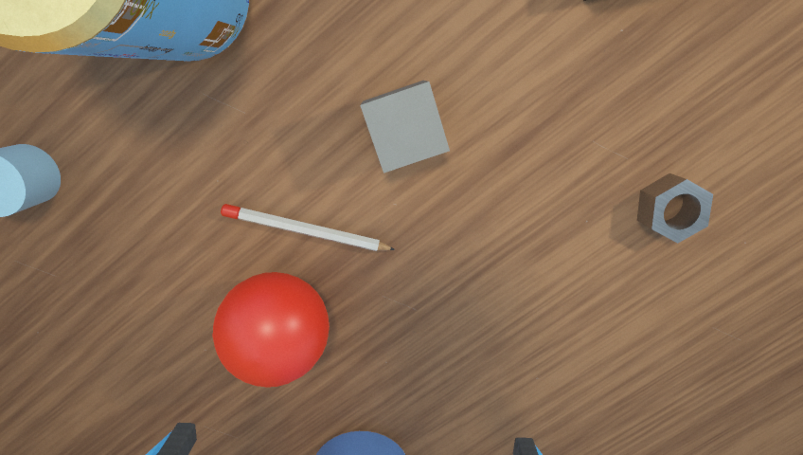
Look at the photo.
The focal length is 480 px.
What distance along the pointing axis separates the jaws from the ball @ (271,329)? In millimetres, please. 79 millimetres
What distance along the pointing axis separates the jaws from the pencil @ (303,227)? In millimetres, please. 130 millimetres
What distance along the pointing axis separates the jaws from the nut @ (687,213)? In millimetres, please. 138 millimetres
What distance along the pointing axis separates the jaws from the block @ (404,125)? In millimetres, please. 105 millimetres
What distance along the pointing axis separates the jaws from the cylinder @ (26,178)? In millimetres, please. 106 millimetres
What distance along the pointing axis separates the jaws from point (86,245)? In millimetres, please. 132 millimetres
